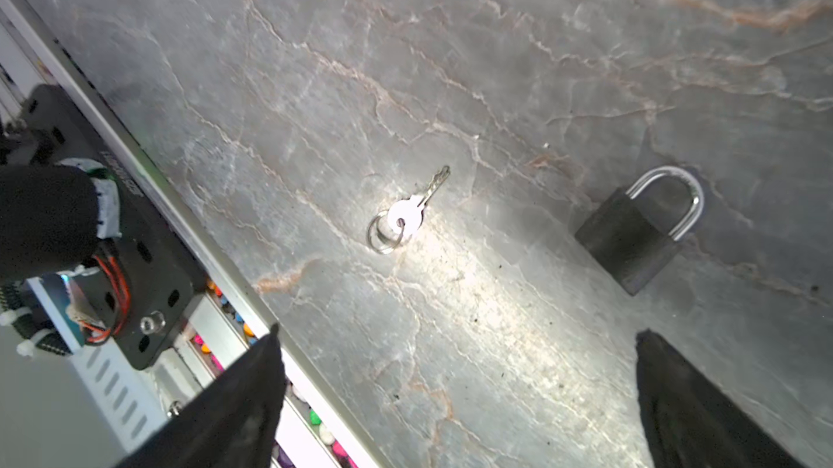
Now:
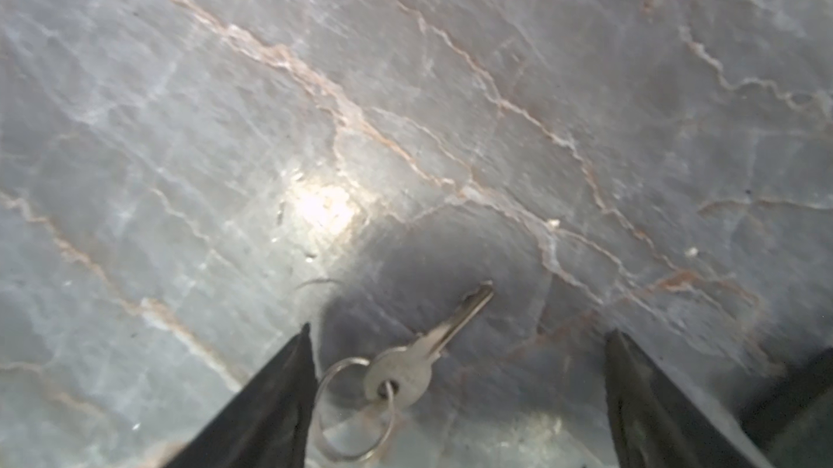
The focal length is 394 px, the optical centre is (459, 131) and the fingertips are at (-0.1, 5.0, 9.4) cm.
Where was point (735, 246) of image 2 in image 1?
[567, 140]
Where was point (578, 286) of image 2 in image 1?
[490, 168]
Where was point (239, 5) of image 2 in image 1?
[336, 52]
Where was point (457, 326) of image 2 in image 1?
[432, 191]
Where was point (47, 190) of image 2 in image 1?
[260, 142]
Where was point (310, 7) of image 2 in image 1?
[365, 49]
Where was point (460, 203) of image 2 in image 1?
[432, 131]
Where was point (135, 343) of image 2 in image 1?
[293, 211]
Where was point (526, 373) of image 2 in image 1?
[467, 216]
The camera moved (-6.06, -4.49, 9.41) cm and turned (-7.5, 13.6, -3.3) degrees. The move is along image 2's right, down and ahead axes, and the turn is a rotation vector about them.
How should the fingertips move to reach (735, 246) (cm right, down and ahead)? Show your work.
Same point in image 1: (567, 140)
Lens distortion: small
Corrected for the turn = (567, 140) rotated by (7.5, -13.6, 3.3) degrees = (472, 92)
Shift in x = 472 - 735 = -263 px
Pixels from centre = 472 - 459 = 13 px
Depth = (focal length × move right - pixels from centre × move ahead) / shift = (394 × (-6.06) - 13 × 9.41) / (-263) = (-2387.64 - 122.33) / (-263) = -2509.97 / (-263) = 9.5 cm
Right of the camera ≈ 6.7 cm
Down from the camera ≈ 2.6 cm
Offset = (right, down, depth) - fingertips = (6.7, 2.6, 9.5) - (-0.1, 5.0, 9.4) = (6.8, -2.4, 0.1) cm
Between the fingers? no
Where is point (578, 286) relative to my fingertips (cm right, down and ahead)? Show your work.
Same point in image 1: (490, 168)
Lens distortion: small
Corrected for the turn = (490, 168) rotated by (7.5, -13.6, 3.3) degrees = (395, 115)
Shift in x = 395 - 578 = -183 px
Pixels from centre = 395 - 459 = -64 px
Depth = (focal length × move right - pixels from centre × move ahead) / shift = (394 × (-6.06) - (-64) × 9.41) / (-183) = (-2387.64 - (-602.24)) / (-183) = -1785.4 / (-183) = 9.8 cm
Right of the camera ≈ 3.0 cm
Down from the camera ≈ 3.6 cm
Offset = (right, down, depth) - fingertips = (3.0, 3.6, 9.8) - (-0.1, 5.0, 9.4) = (3.1, -1.4, 0.4) cm
Between the fingers? maybe
